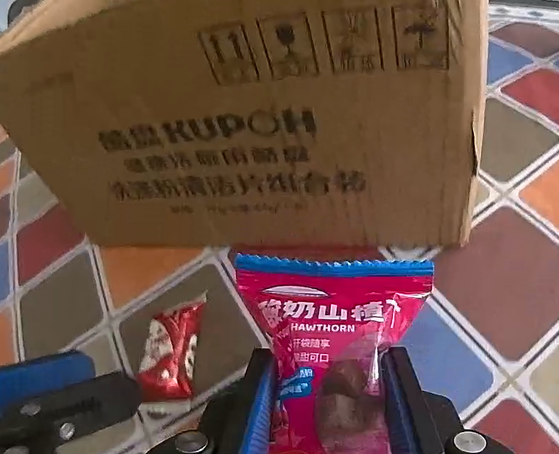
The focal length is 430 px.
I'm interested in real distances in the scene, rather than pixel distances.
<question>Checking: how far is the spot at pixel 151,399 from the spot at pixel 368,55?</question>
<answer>about 17.0 cm</answer>
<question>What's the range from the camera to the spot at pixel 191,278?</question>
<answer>about 23.9 cm</answer>
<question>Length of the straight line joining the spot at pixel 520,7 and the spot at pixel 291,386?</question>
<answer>about 46.7 cm</answer>
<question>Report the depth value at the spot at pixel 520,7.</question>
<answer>about 37.7 cm</answer>
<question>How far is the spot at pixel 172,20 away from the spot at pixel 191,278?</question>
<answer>about 14.5 cm</answer>
